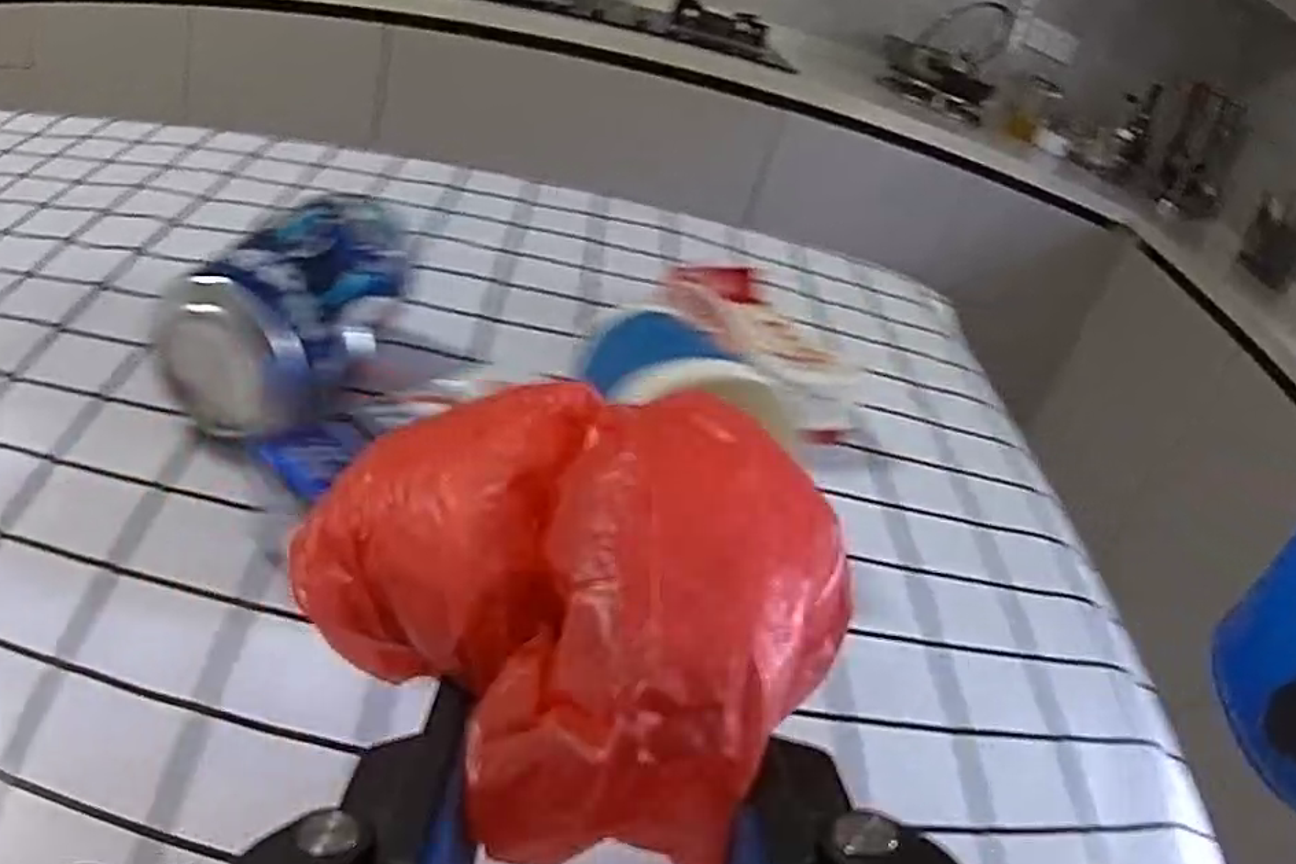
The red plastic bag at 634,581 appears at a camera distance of 88 millimetres.
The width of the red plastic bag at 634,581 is 50 millimetres.
